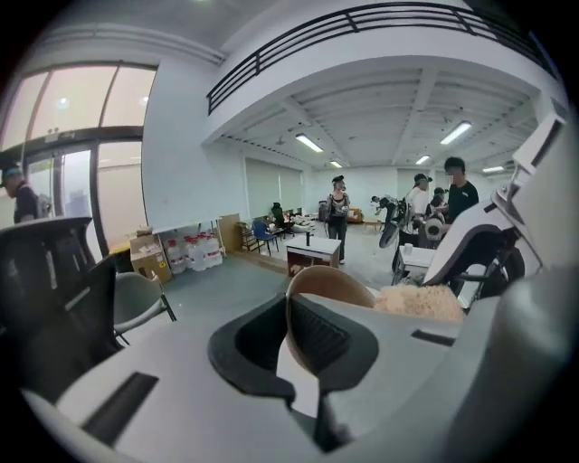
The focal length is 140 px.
- Please compute the straight-line distance between the spot at pixel (189, 258) and the spot at pixel (265, 267).
1: 1.2m
2: 2.2m
- 1
- Which one is deeper in the image, the spot at pixel (274, 138) or the spot at pixel (202, 269)?
1: the spot at pixel (274, 138)
2: the spot at pixel (202, 269)
- 1
- The spot at pixel (369, 261) — depth?
1: 10.8m
2: 5.3m
3: 2.5m
4: 1.2m
- 3
- How far away from the viewer does the spot at pixel (189, 258) sit?
1: 0.9m
2: 0.4m
3: 1.9m
- 3
